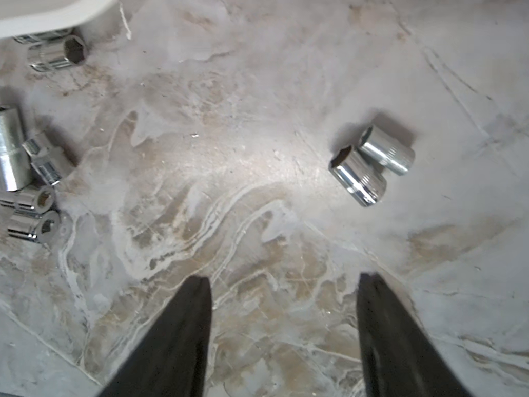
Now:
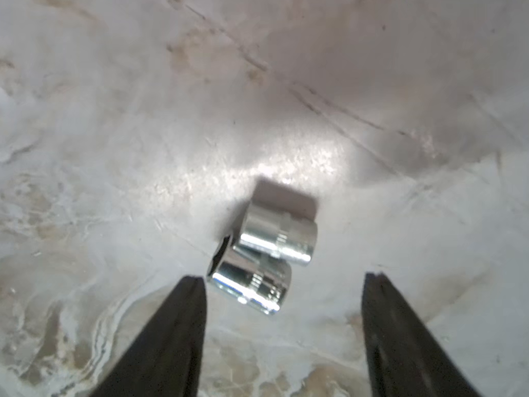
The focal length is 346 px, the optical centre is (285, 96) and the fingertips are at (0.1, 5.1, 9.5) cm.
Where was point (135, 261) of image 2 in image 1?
[266, 156]
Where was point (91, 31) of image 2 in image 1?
out of view
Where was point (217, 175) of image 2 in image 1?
[351, 102]
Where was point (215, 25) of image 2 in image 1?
out of view
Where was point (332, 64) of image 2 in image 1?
[455, 40]
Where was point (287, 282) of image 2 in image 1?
[382, 190]
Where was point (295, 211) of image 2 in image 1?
[400, 138]
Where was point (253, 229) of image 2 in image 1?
[373, 142]
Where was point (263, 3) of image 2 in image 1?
out of view
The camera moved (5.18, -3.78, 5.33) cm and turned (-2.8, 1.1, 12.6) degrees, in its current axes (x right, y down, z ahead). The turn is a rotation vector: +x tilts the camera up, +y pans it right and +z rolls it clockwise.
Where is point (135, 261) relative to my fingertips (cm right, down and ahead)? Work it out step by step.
Same point in image 1: (266, 156)
Lens distortion: small
Corrected for the turn = (266, 156) rotated by (2.8, -1.1, -12.6) degrees = (271, 142)
Parallax in x = 271 - 135 = 136 px
Pixels from centre = 271 - 285 = -14 px
Depth = (focal length * move right - pixels from centre * move ahead) / parallax = (346 * 5.18 - (-14) * 5.33) / 136 = (1792.28 - (-74.62)) / 136 = 1866.9 / 136 = 13.7 cm
Right of the camera: about -6.0 cm
Down from the camera: about 6.1 cm
From the fingertips = (right, down, depth) - fingertips = (-6.0, 6.1, 13.7) - (0.1, 5.1, 9.5) = (-6.1, 1.0, 4.2) cm
Is that point where the fingertips would close? no
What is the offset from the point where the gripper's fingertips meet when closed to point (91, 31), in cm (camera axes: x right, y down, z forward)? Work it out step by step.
Same point in image 1: out of view, so can't triangulate
Depth by eye: about 10.4 cm
Right of the camera: about -5.9 cm
Down from the camera: about -1.8 cm
From the fingertips = (right, down, depth) - fingertips = (-5.9, -1.8, 10.4) - (0.1, 5.1, 9.5) = (-6.0, -6.9, 0.9) cm
Is that point where the fingertips would close? no
